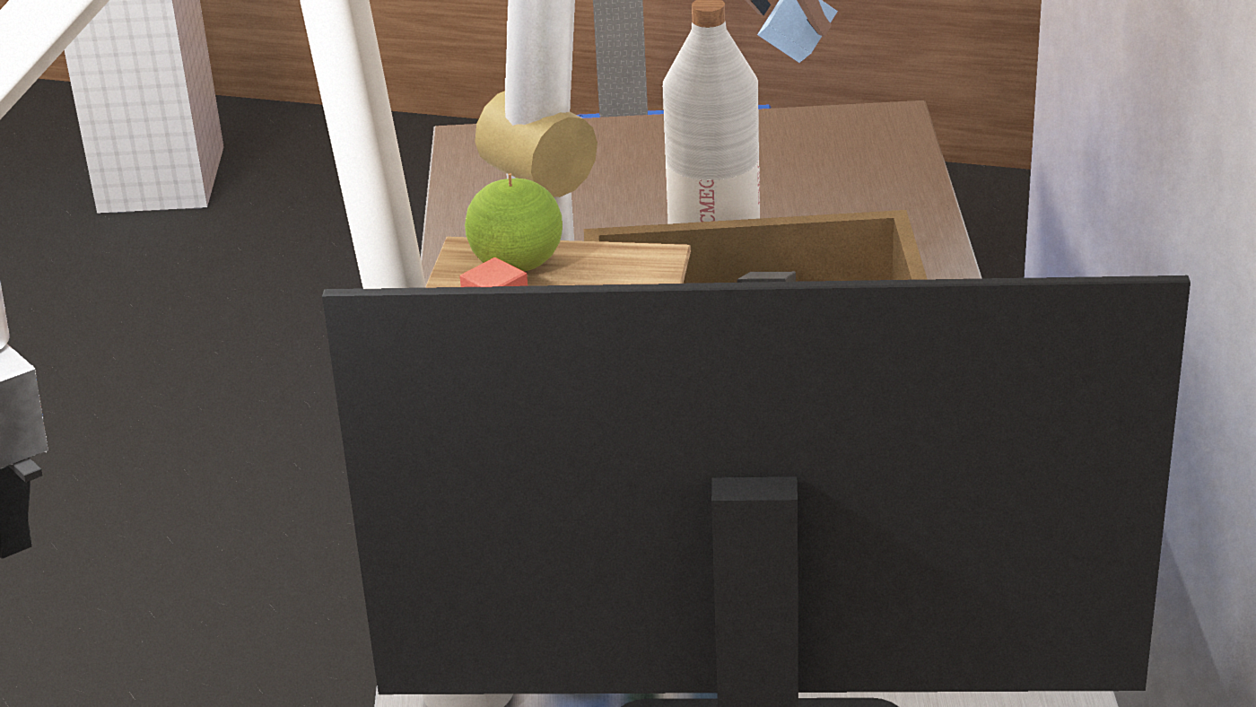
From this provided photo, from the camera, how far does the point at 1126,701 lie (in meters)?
2.192

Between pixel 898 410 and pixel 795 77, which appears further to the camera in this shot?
pixel 795 77

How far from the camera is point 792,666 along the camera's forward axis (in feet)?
4.845

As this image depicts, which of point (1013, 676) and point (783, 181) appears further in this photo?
point (783, 181)

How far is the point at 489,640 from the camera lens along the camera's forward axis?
1.510 metres

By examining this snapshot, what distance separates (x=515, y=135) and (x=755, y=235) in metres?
0.240

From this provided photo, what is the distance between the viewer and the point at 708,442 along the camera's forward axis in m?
1.412

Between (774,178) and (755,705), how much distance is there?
95.2 cm

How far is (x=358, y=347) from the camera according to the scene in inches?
54.46

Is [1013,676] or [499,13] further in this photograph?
[499,13]

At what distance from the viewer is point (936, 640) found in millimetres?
1493

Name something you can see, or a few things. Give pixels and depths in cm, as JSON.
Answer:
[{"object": "block", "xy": [793, 29], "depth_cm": 220.0}]

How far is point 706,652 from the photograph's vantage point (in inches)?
59.38

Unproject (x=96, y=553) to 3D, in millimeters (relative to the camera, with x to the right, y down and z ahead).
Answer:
(-809, 304, 3334)

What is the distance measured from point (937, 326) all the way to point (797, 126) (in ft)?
3.655

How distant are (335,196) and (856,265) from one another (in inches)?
92.59

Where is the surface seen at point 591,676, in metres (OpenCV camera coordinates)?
(-0.025, 0.225, 1.525)

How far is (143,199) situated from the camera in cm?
421.9
